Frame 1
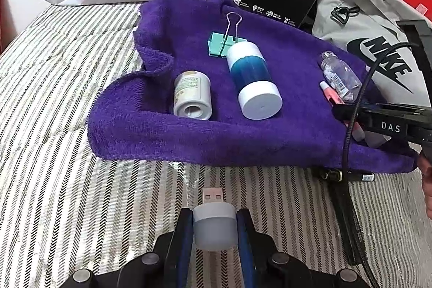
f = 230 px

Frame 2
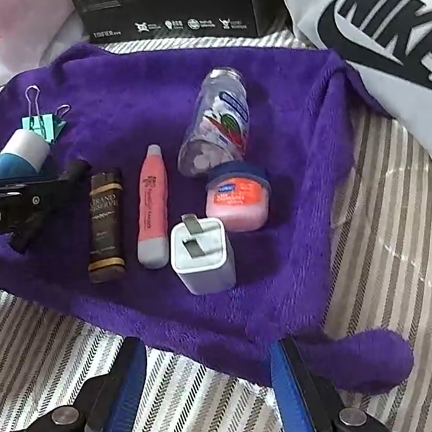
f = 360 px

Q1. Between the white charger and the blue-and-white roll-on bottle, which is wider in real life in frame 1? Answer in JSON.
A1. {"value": "blue-and-white roll-on bottle"}

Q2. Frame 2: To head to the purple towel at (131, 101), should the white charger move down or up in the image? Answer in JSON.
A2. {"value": "up"}

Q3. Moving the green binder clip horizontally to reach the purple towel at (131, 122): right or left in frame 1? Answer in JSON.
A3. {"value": "left"}

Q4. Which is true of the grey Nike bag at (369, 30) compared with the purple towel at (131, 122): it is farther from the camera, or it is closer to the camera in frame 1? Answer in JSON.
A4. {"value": "farther"}

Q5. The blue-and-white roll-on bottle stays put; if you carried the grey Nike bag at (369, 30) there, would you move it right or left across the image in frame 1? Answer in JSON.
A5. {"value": "left"}

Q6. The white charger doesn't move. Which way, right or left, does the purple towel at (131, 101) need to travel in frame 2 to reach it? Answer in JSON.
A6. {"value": "right"}

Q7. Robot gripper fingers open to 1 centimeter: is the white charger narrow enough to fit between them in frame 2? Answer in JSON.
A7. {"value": false}

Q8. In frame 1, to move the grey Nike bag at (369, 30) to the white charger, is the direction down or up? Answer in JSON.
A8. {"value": "down"}

